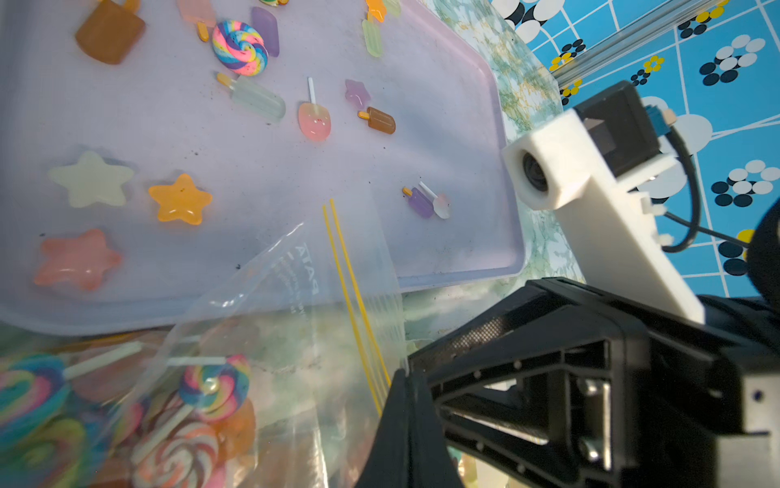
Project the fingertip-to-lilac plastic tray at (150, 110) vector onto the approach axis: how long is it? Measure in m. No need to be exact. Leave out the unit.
0.08
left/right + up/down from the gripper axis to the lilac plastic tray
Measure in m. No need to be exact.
0.12 to the left / 0.08 up
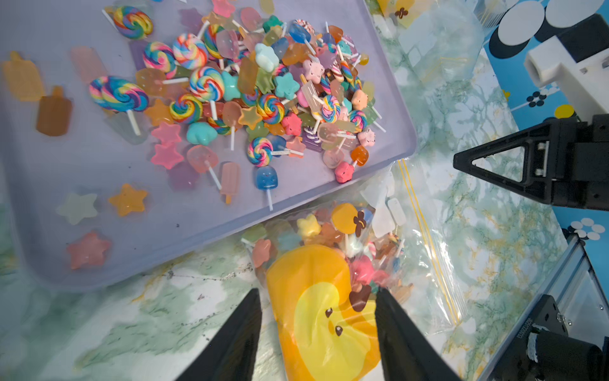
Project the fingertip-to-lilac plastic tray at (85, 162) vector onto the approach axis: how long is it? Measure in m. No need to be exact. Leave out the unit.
0.09
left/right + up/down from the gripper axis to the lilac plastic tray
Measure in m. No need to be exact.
0.17 to the left / 0.03 up
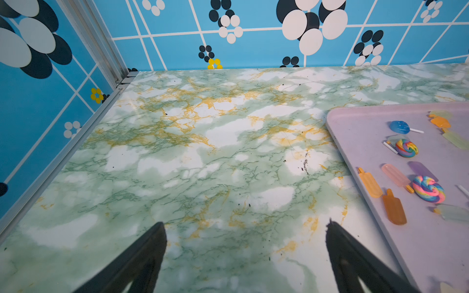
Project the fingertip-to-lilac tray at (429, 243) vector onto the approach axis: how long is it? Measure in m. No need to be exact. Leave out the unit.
0.03
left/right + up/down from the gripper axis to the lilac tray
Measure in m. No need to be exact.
0.18 to the right / 0.07 down
